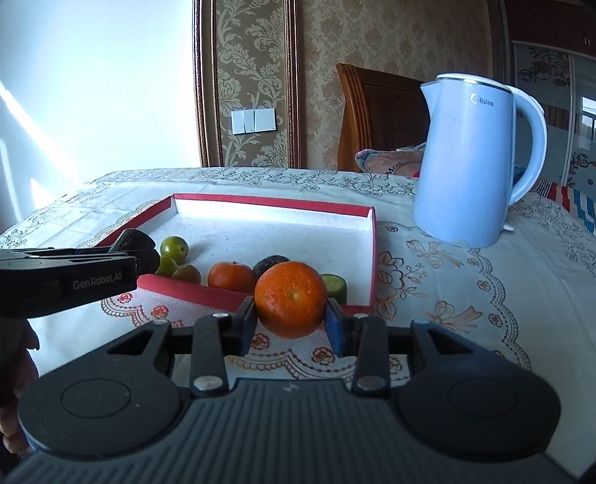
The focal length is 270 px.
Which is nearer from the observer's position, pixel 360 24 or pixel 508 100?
pixel 508 100

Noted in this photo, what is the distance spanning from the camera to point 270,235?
35.9 centimetres

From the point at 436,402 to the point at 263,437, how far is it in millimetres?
36

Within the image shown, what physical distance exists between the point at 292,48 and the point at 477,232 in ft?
3.24

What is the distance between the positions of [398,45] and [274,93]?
2.862 feet

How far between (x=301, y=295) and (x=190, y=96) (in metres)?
0.97

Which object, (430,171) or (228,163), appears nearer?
(430,171)

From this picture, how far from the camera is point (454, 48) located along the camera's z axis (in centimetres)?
141.7

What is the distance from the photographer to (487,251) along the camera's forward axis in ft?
1.03

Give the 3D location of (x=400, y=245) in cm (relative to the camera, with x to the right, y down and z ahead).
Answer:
(13.9, 1.3, 33.3)

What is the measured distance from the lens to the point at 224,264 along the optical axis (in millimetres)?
242

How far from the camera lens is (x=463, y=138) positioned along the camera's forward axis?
29.2cm

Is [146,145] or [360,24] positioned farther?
[360,24]

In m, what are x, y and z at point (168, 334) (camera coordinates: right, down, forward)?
(-0.040, 0.032, 0.080)

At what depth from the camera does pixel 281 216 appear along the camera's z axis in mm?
389

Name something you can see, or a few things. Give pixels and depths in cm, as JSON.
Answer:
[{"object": "pale blue kettle", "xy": [466, 168], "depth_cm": 30.2}, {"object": "embroidered tablecloth", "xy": [466, 283], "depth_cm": 25.7}]

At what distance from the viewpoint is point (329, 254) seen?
1.042ft

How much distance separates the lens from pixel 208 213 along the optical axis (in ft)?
1.38
